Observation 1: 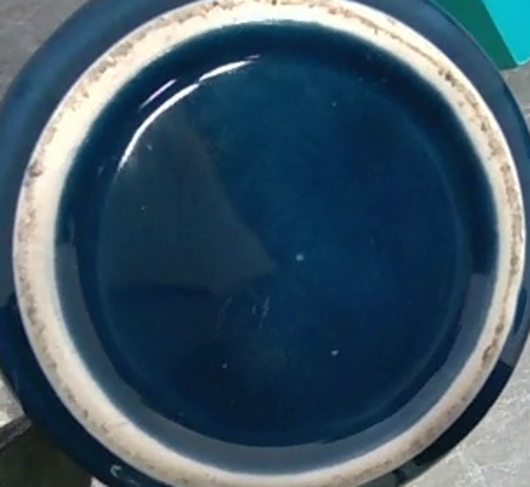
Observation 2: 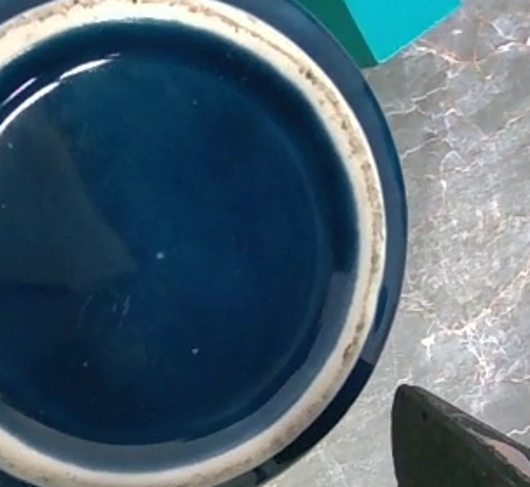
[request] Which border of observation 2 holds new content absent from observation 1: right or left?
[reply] Right.
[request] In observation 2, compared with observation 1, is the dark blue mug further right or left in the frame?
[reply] Left.
